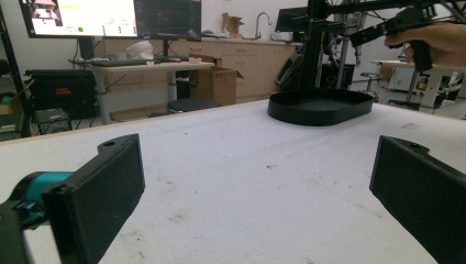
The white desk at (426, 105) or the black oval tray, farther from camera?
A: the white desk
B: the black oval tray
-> A
